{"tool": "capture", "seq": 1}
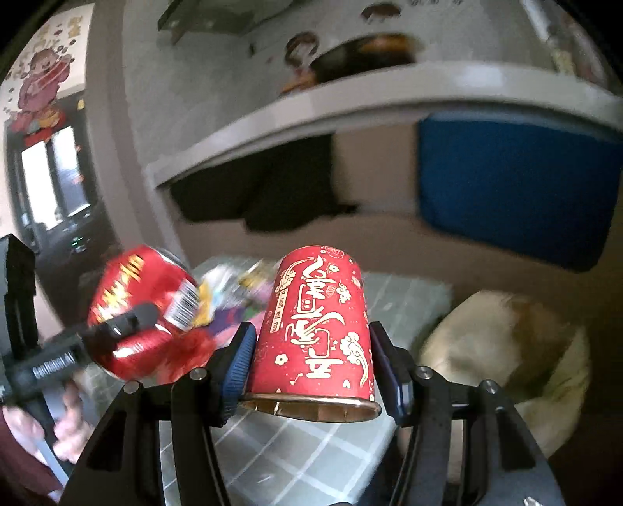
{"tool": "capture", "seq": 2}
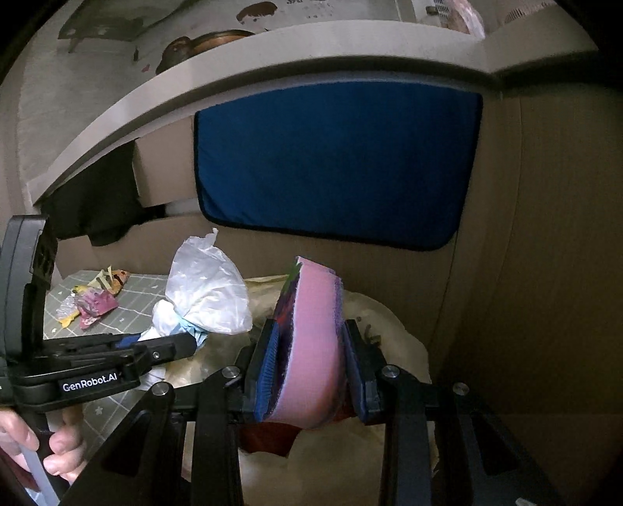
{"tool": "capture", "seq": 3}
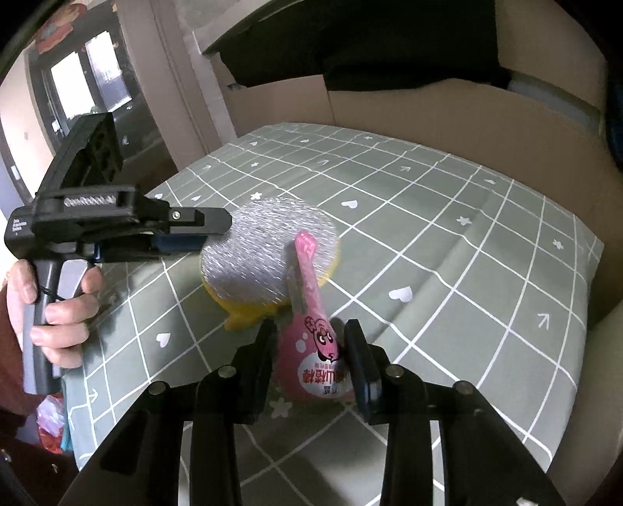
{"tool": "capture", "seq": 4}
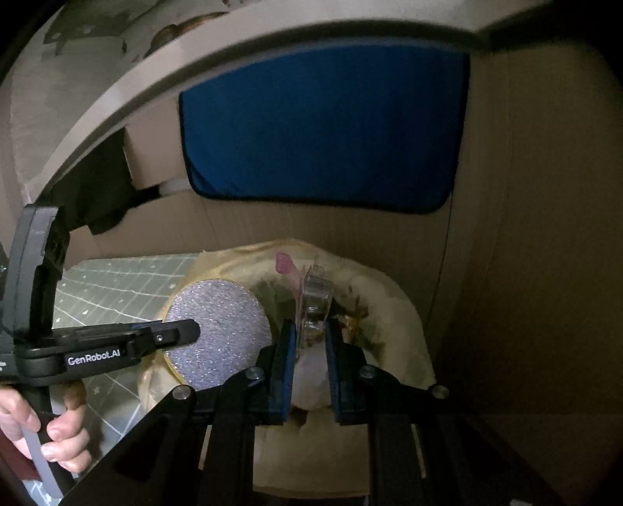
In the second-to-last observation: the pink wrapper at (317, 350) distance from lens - 9.8 cm
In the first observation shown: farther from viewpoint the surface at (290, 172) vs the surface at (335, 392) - the surface at (290, 172)
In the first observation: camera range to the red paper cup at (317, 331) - 8.7 cm
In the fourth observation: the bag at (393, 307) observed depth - 20.5 cm
